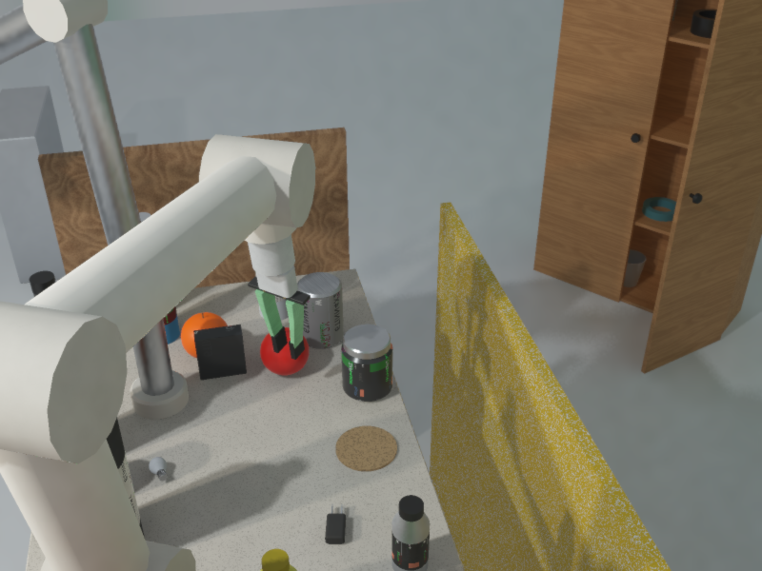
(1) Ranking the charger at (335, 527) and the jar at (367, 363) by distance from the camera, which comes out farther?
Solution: The jar
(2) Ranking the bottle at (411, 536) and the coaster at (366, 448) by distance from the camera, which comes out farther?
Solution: The coaster
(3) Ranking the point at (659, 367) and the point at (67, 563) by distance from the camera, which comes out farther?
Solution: The point at (659, 367)
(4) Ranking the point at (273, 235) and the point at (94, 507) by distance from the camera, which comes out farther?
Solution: The point at (273, 235)
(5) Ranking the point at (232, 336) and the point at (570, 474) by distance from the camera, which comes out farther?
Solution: The point at (232, 336)
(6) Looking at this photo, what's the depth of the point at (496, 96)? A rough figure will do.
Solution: 425 centimeters
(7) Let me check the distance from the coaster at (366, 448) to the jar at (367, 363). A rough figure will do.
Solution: 13 centimeters
